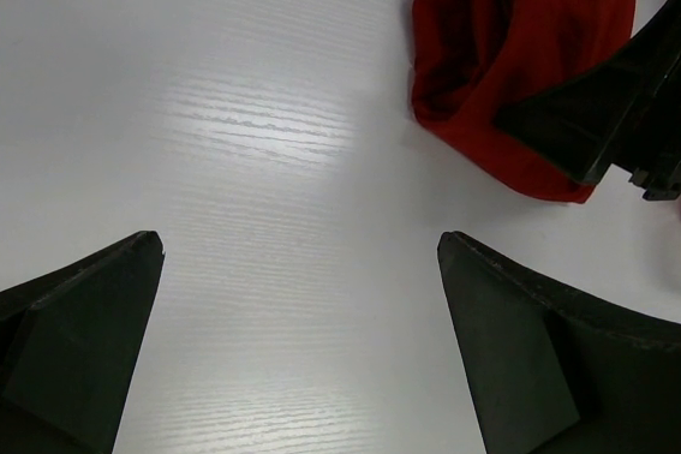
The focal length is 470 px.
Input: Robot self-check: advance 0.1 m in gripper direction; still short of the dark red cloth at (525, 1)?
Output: Yep
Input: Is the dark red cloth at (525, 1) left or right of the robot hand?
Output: Right
